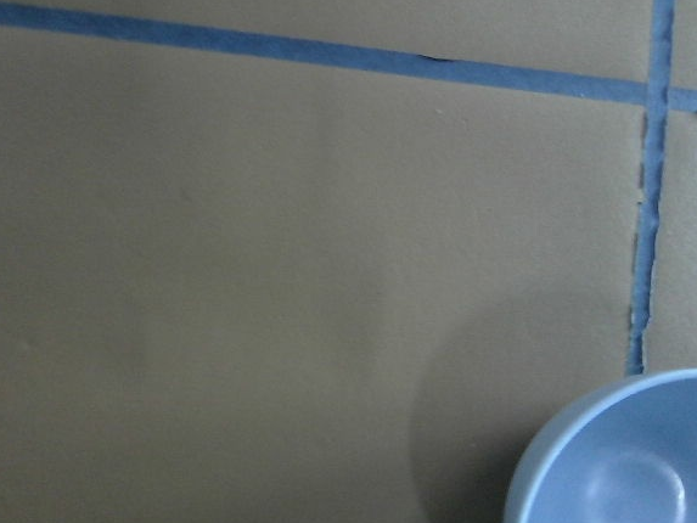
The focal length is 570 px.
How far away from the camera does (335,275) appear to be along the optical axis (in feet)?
0.774

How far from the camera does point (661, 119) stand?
247 mm

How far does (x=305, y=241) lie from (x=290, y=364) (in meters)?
0.051

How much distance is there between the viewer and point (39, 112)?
0.747ft

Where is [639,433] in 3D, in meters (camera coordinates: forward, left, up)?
(0.230, -0.118, -0.070)

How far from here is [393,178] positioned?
0.237 meters

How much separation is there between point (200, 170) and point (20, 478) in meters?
0.144

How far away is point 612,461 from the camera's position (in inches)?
9.18

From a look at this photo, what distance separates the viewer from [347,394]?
0.768ft

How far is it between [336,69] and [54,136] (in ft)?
0.389

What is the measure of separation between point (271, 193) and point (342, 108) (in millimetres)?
46

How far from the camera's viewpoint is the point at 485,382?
23.7cm

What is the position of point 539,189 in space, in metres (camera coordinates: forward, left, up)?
(0.240, -0.080, 0.030)

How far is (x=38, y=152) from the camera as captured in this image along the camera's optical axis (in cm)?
22.8

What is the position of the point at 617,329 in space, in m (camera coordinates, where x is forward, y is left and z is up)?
(0.242, -0.114, -0.029)

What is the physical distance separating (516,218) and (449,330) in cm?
5.5

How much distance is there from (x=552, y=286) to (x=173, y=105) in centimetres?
17.5

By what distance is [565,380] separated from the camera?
0.239m
